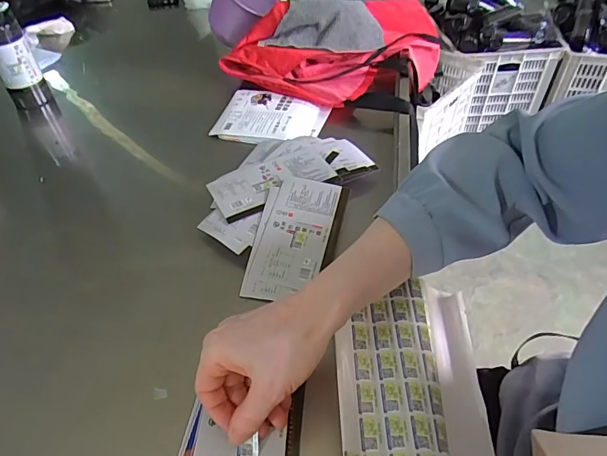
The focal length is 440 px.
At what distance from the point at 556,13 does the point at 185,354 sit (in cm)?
204.0

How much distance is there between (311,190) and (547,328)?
99.5 cm

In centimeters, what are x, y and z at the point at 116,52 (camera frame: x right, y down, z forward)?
(-46.5, -43.5, 108.5)

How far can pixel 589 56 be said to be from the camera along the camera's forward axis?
1.601 meters

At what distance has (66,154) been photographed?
836mm

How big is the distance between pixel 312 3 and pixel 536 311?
1.012m

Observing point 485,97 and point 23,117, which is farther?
point 485,97

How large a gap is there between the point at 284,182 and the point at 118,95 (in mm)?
848

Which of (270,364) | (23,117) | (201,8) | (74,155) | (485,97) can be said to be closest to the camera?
(270,364)

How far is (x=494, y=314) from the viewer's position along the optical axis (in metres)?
1.228

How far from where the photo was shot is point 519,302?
1311 millimetres

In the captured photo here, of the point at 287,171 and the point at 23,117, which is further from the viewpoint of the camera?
the point at 23,117

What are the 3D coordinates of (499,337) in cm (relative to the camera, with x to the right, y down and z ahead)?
(53.0, 29.9, 119.2)

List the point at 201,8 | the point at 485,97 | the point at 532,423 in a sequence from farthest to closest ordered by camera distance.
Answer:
the point at 485,97
the point at 201,8
the point at 532,423

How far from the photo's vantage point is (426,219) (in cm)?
36.2

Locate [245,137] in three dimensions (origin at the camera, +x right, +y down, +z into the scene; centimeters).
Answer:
(-8.7, -13.4, 65.2)

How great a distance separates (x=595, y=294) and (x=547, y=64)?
0.891 metres

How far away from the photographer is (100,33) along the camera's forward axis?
102.1 centimetres

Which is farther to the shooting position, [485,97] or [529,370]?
[485,97]

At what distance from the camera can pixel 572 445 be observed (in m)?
0.333

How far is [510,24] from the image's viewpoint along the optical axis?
168.9 centimetres

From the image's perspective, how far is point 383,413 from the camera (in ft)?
1.140

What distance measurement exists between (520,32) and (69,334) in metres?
1.793
